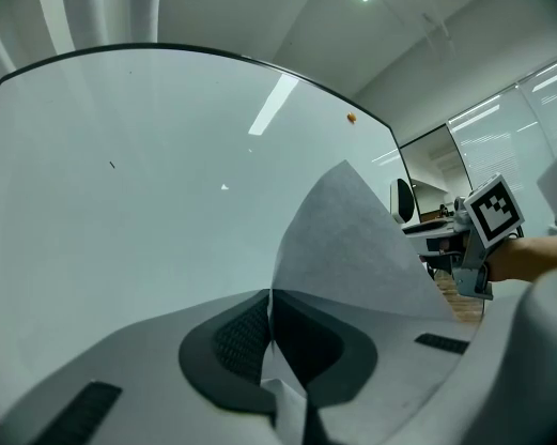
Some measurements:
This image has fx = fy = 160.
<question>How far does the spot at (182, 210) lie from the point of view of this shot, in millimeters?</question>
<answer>153 millimeters.</answer>
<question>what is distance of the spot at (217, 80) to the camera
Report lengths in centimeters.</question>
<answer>19.5 centimeters.</answer>
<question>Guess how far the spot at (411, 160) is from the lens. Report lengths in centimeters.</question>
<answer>198.0 centimeters.</answer>
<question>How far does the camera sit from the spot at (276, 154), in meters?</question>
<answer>0.221 meters.</answer>
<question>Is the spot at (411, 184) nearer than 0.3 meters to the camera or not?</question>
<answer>No.</answer>
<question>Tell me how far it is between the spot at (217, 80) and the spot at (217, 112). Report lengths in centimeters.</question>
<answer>7.6 centimeters.</answer>
